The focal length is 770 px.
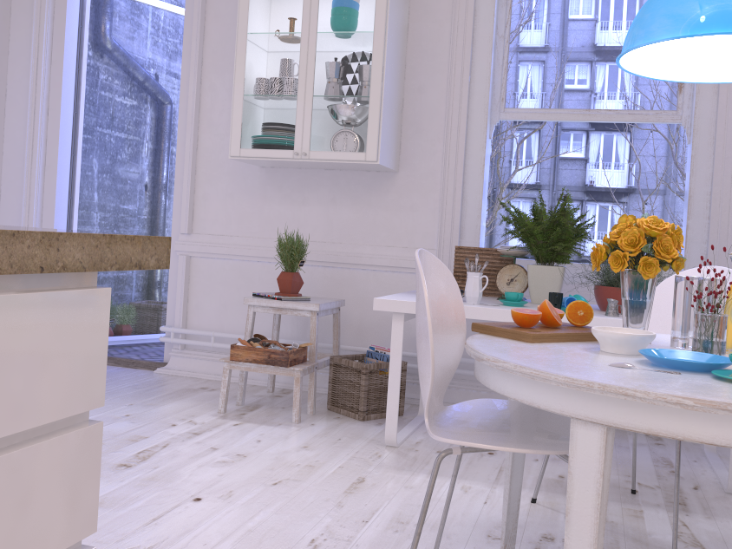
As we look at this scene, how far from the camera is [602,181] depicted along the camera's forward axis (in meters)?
7.05

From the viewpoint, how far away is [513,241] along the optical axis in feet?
23.9

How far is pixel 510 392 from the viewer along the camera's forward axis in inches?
61.8

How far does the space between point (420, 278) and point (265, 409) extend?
2.25 m

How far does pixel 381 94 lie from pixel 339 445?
5.59ft

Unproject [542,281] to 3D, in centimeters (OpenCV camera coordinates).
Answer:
(78, 3, 339)

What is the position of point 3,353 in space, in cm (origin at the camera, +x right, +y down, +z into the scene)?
(-37, 8, 78)

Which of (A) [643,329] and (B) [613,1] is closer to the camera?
(A) [643,329]

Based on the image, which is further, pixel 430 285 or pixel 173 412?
pixel 173 412

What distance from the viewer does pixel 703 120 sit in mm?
3748

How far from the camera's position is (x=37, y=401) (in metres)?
0.84

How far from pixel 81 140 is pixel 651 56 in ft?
12.6

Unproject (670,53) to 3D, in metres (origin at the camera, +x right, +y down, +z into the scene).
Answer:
(0.94, -0.68, 2.34)

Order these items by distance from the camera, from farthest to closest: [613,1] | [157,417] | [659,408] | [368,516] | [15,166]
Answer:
1. [15,166]
2. [613,1]
3. [157,417]
4. [368,516]
5. [659,408]

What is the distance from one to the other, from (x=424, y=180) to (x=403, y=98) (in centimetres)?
46

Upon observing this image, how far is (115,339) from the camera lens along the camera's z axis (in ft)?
17.5

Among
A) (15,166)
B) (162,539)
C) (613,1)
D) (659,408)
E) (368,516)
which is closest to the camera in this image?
(659,408)

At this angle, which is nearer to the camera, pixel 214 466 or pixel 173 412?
pixel 214 466

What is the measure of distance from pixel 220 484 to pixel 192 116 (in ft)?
8.28

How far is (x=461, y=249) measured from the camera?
12.4ft

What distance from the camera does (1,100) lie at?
4.85 m

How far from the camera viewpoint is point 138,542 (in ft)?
6.93

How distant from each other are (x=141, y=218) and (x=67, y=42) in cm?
125
